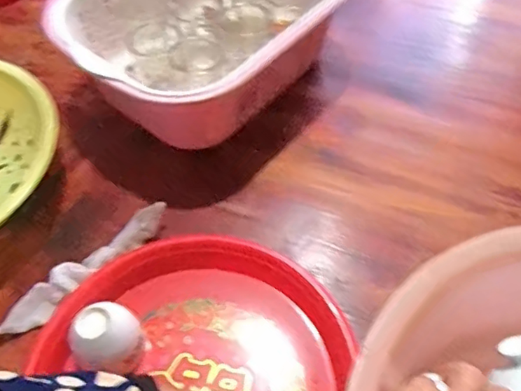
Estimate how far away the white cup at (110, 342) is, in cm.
43.2
